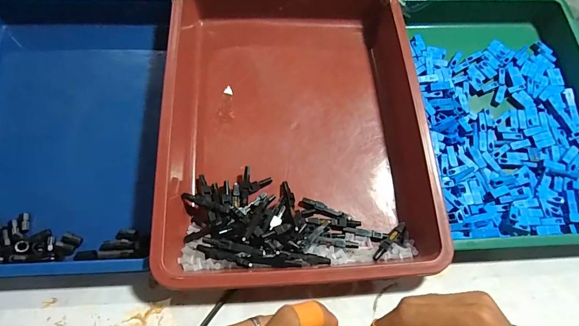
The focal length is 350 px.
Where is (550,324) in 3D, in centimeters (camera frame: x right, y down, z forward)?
(23.2, 14.4, 31.2)

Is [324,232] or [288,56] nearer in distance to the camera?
[324,232]

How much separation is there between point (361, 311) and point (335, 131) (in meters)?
0.19

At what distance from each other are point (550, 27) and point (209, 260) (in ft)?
1.67

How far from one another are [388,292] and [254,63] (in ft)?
0.98

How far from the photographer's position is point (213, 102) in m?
0.41

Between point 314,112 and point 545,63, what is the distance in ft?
1.01

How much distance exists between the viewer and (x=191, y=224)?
0.35 meters

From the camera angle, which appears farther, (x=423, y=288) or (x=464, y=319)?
(x=423, y=288)

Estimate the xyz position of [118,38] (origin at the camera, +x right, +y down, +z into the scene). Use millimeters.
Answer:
(-236, -173, 492)

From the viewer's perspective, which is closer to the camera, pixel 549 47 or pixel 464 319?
pixel 464 319

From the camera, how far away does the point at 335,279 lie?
11.89 inches

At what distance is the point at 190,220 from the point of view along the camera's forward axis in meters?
0.36

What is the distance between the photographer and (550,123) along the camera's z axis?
0.42 meters

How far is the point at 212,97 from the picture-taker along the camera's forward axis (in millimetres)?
412

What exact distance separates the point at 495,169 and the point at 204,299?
337mm

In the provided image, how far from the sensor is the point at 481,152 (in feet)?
1.32

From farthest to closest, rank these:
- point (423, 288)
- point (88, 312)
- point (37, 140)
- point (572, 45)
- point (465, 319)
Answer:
point (572, 45) > point (37, 140) > point (423, 288) > point (88, 312) > point (465, 319)

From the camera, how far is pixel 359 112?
0.42 m

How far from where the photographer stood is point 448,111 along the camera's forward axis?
40.3 centimetres

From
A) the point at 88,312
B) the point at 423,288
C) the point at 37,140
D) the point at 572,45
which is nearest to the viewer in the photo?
the point at 88,312

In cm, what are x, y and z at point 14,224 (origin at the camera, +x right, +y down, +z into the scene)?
(-26.8, 6.0, 34.3)

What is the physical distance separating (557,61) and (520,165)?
0.16m
